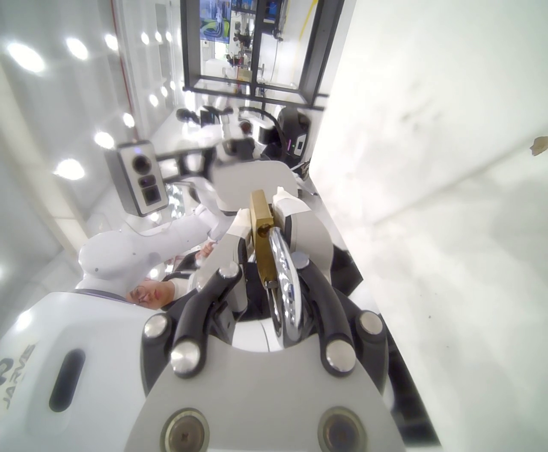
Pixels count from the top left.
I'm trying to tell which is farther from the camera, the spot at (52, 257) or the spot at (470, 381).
spot at (52, 257)
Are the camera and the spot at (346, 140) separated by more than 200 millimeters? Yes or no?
Yes.
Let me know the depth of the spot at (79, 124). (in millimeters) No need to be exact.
2960
